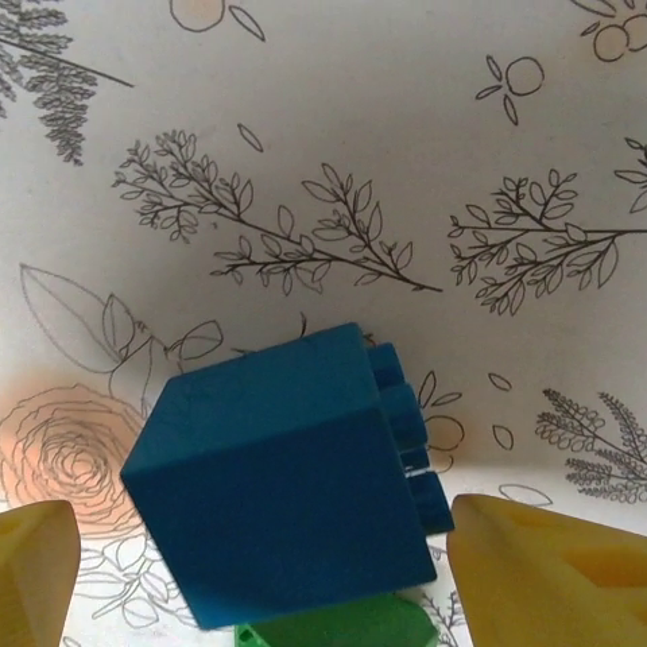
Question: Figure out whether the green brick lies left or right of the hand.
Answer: right

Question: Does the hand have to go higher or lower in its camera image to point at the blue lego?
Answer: up

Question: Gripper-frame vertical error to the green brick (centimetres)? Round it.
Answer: 3 down

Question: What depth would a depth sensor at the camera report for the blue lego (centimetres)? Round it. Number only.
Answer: 7

